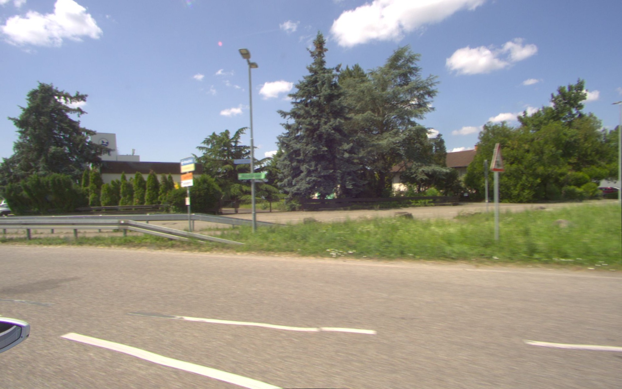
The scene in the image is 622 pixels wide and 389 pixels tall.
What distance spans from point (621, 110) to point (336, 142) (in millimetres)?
19662

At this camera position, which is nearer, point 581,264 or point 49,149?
point 581,264

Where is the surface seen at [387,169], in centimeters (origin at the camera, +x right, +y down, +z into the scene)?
(835, -332, 3492)

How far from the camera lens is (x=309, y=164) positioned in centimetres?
2589

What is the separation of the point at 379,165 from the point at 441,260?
947 inches

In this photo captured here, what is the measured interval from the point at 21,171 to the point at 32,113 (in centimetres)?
431

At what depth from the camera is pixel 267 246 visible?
30.1 ft

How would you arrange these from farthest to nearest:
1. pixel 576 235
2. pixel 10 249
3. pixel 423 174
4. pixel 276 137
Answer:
pixel 423 174 → pixel 276 137 → pixel 10 249 → pixel 576 235

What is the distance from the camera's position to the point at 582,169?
1621 inches

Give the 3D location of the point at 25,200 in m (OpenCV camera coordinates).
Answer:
(-19.92, 0.03, 22.14)

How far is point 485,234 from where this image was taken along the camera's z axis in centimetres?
826

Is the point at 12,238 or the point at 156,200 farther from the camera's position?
the point at 156,200

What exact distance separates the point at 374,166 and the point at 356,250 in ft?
77.3

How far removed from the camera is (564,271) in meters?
6.73

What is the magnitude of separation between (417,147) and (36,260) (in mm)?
36665

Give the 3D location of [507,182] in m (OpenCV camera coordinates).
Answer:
(21.31, -1.86, 34.52)

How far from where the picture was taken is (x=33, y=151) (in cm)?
2465

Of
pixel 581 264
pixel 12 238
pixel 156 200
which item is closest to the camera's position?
pixel 581 264

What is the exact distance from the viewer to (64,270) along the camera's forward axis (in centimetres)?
694

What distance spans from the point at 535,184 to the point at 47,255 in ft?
130

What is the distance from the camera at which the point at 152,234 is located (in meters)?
11.1

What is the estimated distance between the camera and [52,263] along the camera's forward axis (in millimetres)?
7759

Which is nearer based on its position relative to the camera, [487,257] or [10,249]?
[487,257]
